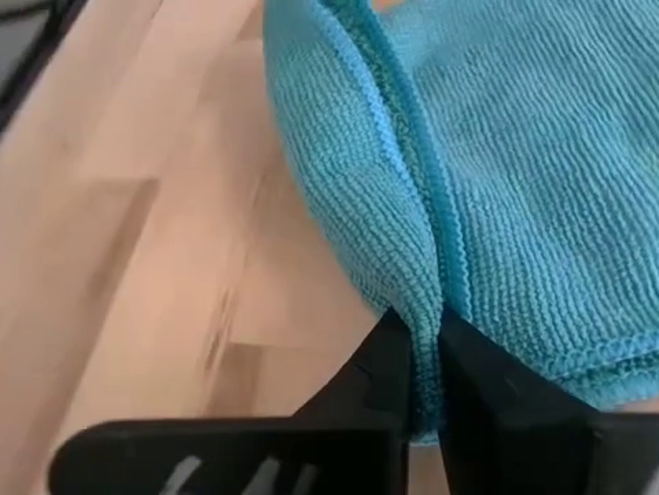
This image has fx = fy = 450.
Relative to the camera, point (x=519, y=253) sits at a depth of 4.3 in.
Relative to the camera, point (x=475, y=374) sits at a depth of 2.7 in.
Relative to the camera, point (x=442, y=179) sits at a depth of 4.7 in.
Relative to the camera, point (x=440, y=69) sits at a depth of 5.7 in.
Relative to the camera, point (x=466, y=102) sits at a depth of 5.4 in.
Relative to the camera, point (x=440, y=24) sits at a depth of 6.0 in.
